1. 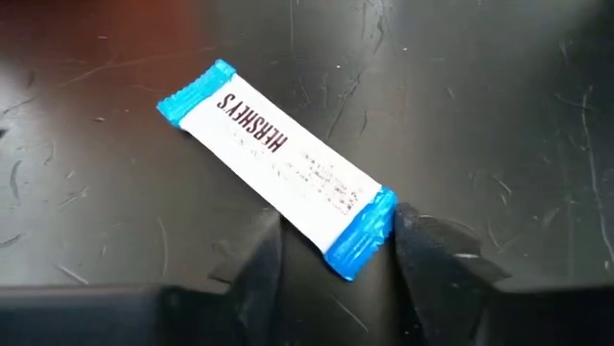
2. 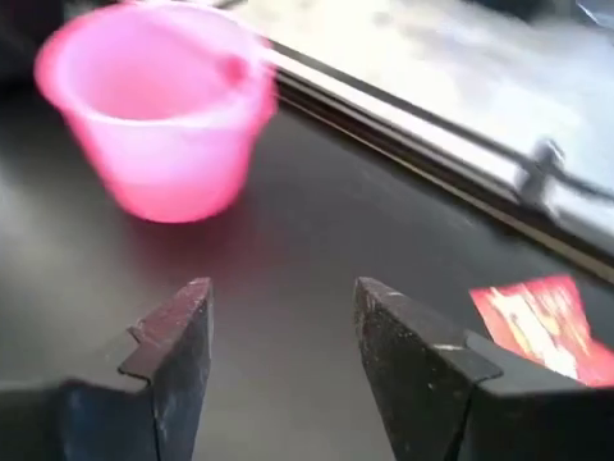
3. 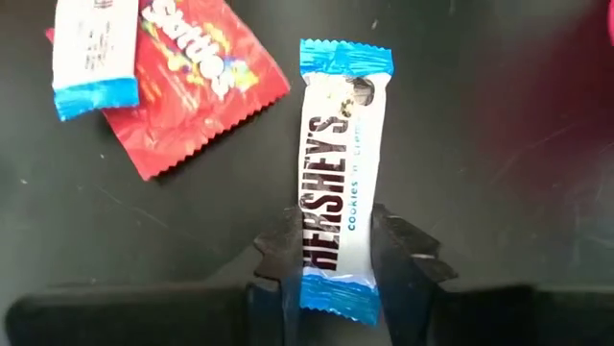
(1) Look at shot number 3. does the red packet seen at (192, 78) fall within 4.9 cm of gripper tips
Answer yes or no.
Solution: No
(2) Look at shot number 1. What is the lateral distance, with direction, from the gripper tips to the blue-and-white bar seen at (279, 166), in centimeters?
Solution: 2.0 cm to the left
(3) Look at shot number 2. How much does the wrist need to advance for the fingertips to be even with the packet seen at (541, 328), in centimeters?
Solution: 15.6 cm
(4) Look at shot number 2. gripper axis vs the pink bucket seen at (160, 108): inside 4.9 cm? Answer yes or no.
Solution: No
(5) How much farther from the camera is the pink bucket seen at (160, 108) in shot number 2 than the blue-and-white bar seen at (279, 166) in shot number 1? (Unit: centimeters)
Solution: 25.7 cm
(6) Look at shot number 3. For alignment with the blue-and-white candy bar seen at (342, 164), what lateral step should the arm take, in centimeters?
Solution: 0.2 cm to the right
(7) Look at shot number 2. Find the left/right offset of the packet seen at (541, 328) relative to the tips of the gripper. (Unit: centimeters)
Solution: 20.1 cm to the right
